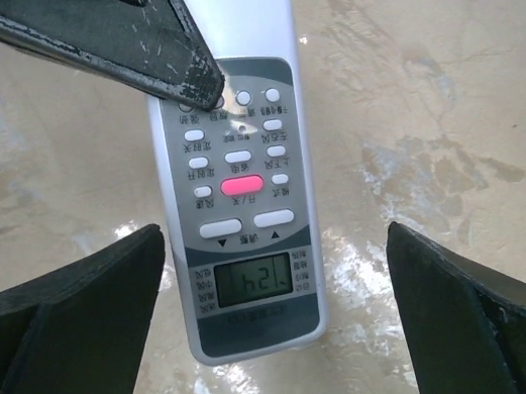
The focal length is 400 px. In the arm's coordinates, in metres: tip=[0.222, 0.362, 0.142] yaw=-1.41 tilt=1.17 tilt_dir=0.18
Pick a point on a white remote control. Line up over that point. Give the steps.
White remote control: pixel (234, 169)
Going straight down, the gripper lands at: (273, 232)
Offset right in the image ~ -0.012 m
Offset up in the image ~ 0.017 m
Image right, in the arm's axes = (cos(yaw), sin(yaw)) = (cos(-1.41), sin(-1.41)) = (0.160, -0.987)
Image up, in the arm's axes = (-sin(yaw), cos(yaw)) = (0.987, 0.160)
Move = offset right * image right + offset up * image up = -0.012 * (0.160, -0.987) + 0.017 * (0.987, 0.160) = (0.015, 0.015) m
New position = tip + move = (0.222, 0.362) + (0.015, 0.015) = (0.237, 0.377) m
Distance to move = sqrt(0.015**2 + 0.015**2) = 0.021 m
Already lined up (within 0.02 m)? 0.021 >= 0.02, so no
